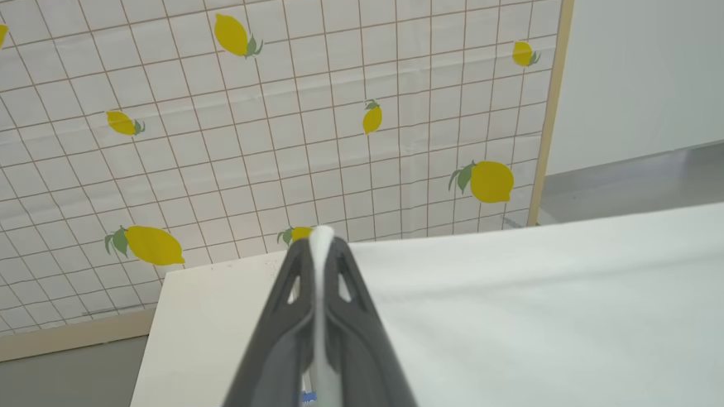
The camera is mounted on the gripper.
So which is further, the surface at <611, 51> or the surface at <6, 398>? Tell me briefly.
The surface at <611, 51>, I'd say.
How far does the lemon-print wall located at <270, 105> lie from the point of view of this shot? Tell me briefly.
Somewhere near 58.4 centimetres.
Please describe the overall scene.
A dark grey gripper with a white strip along its middle extends over a pale surface, with a smooth white expanse to its right. Behind it is a white covering with a brown grid and yellow lemons with green leaves. A plain pale wall is visible at the upper right.
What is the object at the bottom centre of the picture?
A dark grey gripper
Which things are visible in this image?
Gripper, white surface, patterned wall covering, plain wall
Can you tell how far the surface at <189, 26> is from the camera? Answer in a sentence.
That's 50.6 centimetres.
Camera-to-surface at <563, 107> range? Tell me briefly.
88.2 centimetres or so.
